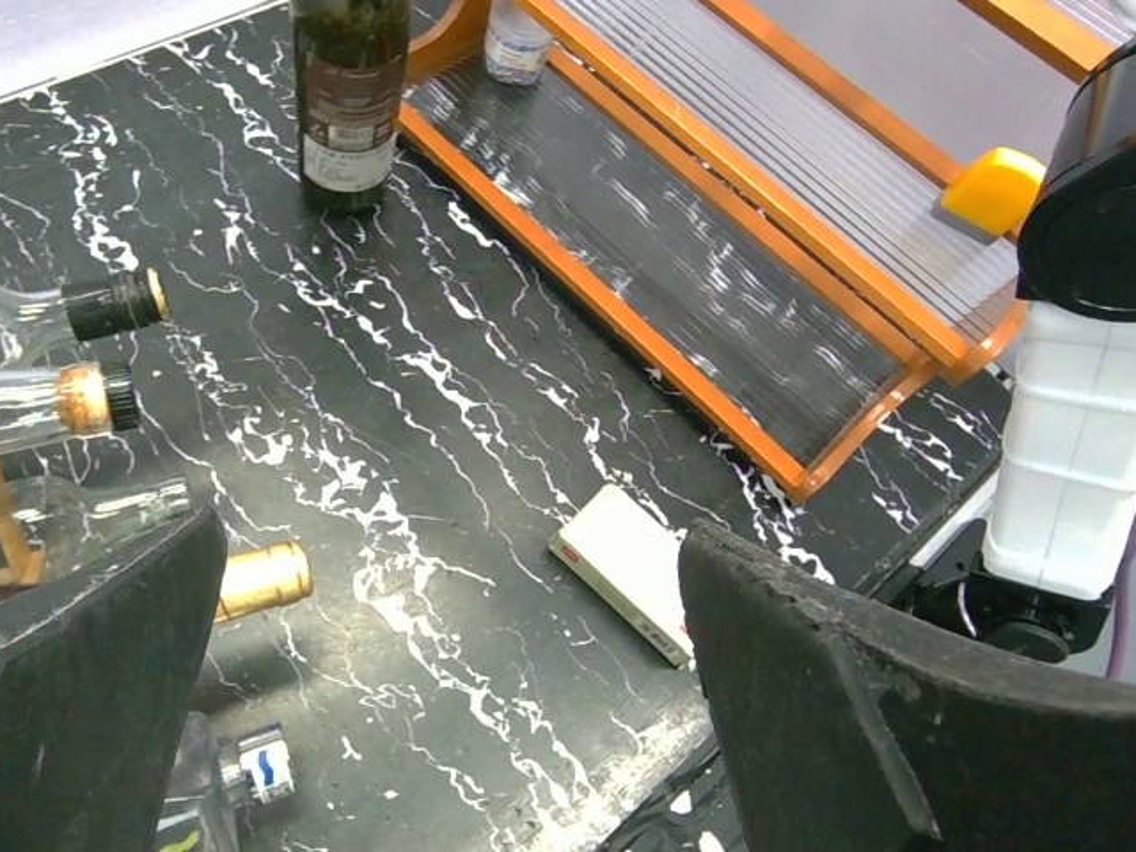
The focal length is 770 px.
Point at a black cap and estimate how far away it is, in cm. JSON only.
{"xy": [114, 302], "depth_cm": 37.5}
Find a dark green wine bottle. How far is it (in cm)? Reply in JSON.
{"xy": [359, 105], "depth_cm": 52.2}
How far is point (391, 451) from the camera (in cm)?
53.5
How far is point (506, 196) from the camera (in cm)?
62.2
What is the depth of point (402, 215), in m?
0.626
